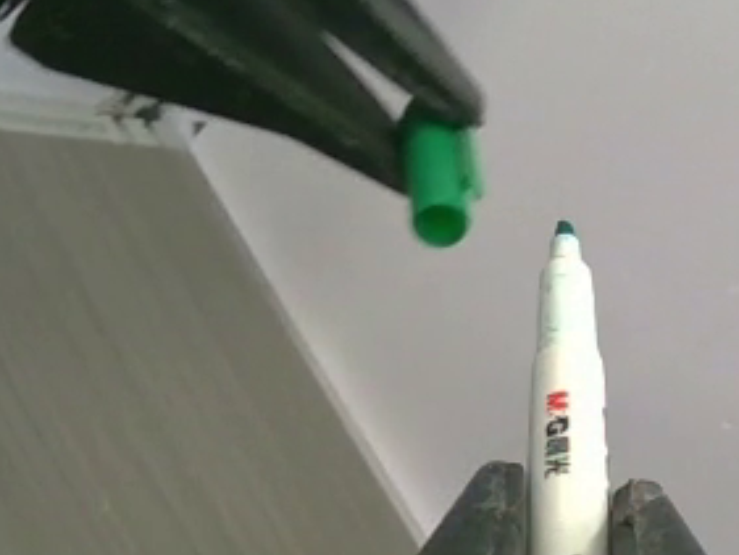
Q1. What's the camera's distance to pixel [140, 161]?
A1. Roughly 0.899 m.

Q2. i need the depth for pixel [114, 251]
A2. Roughly 0.811 m.

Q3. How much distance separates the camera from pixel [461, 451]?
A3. Roughly 0.810 m.

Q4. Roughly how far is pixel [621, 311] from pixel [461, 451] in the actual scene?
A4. Roughly 0.160 m.

